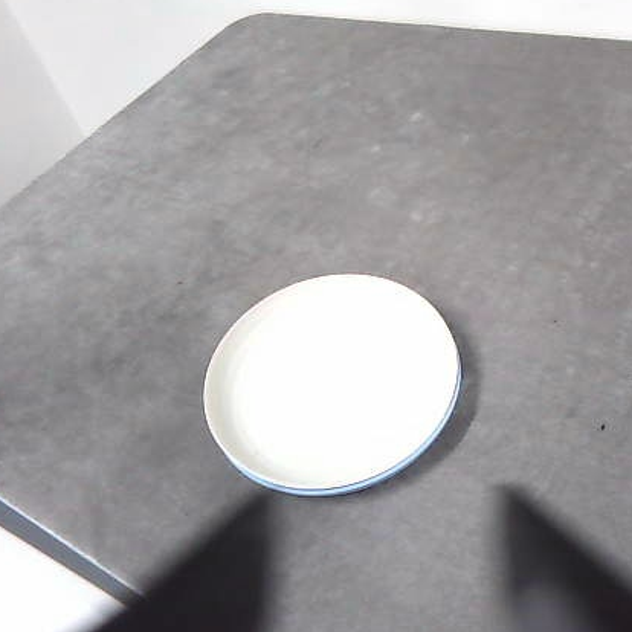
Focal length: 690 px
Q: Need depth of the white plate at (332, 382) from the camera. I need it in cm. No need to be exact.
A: 55 centimeters
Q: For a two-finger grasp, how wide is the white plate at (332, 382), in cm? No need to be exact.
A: 21 centimeters
